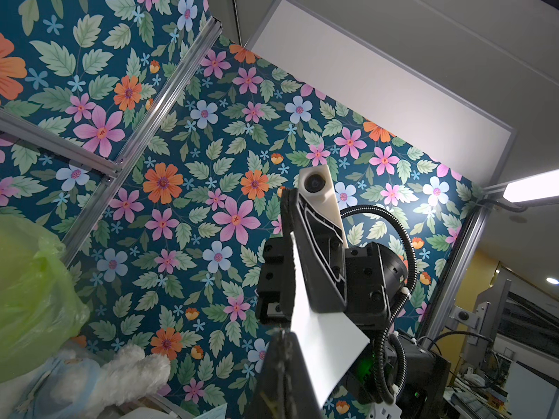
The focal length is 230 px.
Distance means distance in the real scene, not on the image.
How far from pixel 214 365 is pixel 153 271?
310 millimetres

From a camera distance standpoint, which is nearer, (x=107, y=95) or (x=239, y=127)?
(x=107, y=95)

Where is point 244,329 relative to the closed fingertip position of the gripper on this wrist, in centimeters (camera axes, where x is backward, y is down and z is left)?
(-59.6, 28.1, 10.7)

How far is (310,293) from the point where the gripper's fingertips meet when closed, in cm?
5.1

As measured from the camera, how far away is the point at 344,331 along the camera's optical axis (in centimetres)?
14.1

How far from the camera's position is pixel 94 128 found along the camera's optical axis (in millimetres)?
593

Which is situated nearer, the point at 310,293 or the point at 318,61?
the point at 310,293

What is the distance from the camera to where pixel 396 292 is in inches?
8.22

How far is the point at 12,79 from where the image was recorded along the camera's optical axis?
412 millimetres

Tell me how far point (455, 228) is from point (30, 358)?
95.0 cm

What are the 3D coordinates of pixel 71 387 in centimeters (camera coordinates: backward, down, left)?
(-39.4, 27.4, 34.1)

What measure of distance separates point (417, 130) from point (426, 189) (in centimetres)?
19.9

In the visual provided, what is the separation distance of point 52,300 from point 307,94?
76.3 centimetres

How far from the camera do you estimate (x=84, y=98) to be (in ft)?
1.742

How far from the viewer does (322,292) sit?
5.67 inches

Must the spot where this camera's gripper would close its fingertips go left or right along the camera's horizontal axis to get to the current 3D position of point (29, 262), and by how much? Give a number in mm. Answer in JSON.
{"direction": "left", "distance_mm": 260}

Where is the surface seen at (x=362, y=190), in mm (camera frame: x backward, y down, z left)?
(-746, -56, -268)

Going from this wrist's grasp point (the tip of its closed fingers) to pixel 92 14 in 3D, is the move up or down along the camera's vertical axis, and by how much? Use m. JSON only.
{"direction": "up", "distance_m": 0.400}

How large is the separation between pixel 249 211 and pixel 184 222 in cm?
19.5

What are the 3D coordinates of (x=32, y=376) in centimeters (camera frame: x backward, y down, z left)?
(-38.6, 25.3, 39.6)

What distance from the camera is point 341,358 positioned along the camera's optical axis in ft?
0.428

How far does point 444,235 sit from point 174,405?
0.879 metres

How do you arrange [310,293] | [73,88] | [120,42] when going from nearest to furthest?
[310,293] → [73,88] → [120,42]

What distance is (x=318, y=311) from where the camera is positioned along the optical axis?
145mm

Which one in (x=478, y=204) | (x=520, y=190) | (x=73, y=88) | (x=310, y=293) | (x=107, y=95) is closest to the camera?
(x=310, y=293)

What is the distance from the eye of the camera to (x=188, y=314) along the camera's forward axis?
0.690 metres
